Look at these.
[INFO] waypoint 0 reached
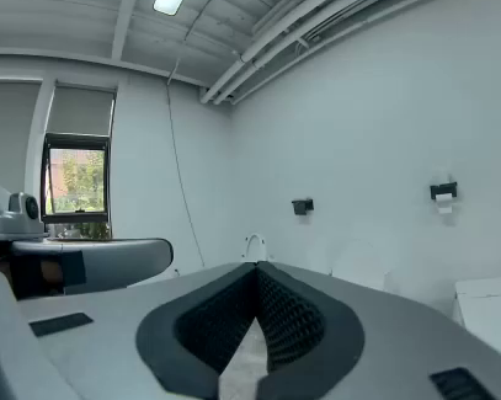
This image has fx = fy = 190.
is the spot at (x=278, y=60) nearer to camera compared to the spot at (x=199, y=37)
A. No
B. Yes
A.
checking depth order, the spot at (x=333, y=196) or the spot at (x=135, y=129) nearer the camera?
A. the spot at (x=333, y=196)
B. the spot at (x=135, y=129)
A.
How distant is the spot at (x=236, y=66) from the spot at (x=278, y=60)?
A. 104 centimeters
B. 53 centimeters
B.
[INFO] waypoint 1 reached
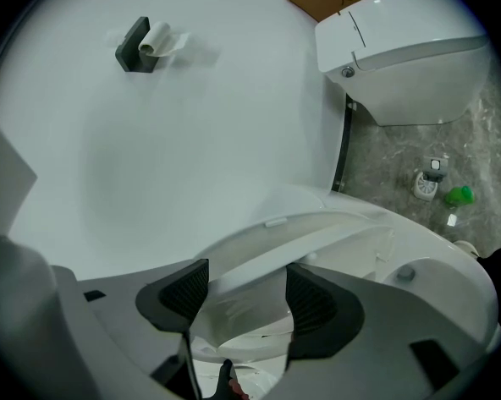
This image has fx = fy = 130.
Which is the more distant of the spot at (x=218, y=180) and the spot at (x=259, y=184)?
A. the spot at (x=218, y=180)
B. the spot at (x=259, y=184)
B.
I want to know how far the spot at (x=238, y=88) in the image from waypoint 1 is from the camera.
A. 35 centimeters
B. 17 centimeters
A.
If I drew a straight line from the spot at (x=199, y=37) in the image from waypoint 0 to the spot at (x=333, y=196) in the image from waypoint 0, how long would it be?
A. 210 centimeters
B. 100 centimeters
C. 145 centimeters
A.
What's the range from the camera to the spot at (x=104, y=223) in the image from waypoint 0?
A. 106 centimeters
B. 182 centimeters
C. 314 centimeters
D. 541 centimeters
B.
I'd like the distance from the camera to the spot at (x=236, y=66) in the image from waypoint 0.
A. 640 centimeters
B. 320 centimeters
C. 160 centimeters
C.
